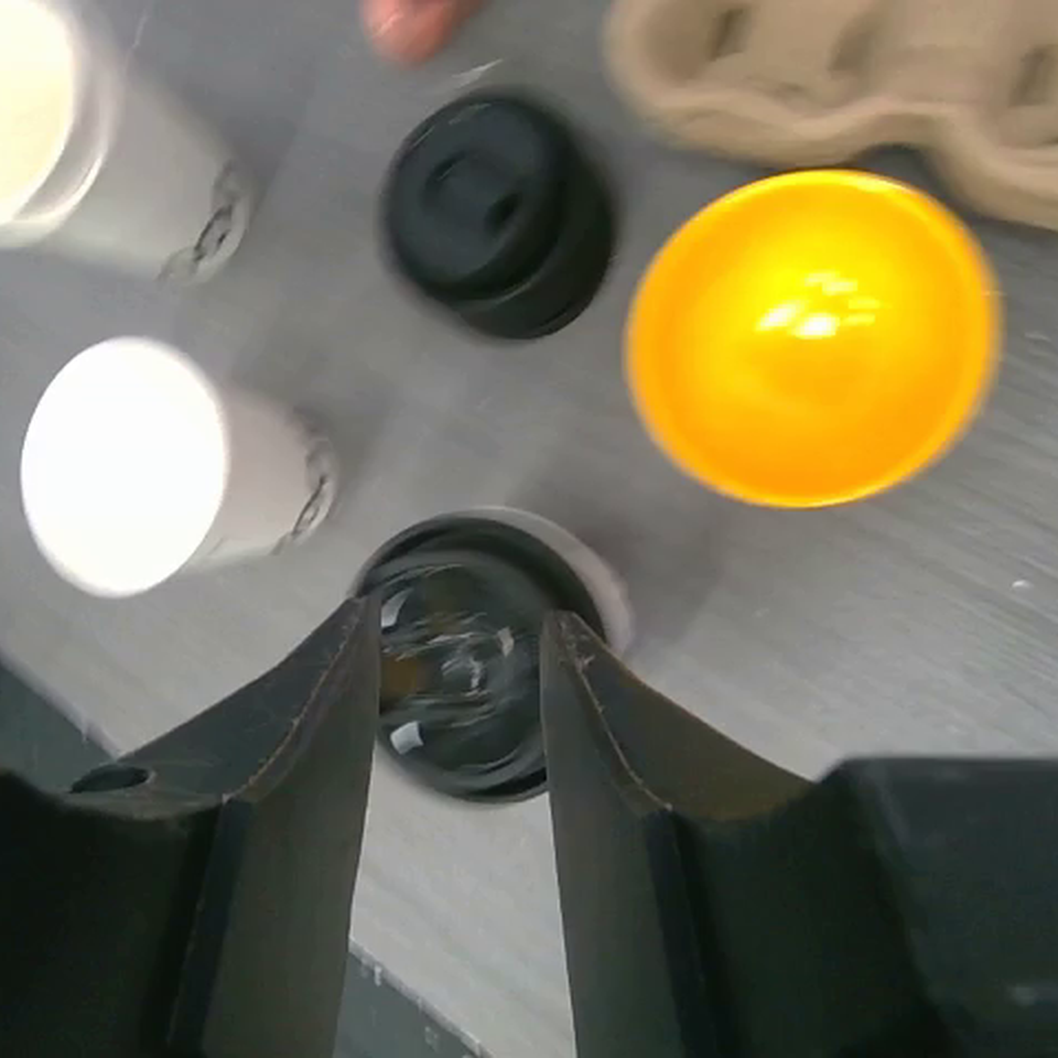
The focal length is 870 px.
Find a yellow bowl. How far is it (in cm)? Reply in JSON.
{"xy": [814, 325], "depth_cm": 31.4}
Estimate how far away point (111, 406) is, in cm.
31.0
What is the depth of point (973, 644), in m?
0.319
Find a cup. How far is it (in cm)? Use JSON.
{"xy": [31, 137], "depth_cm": 30.5}
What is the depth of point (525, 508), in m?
0.375
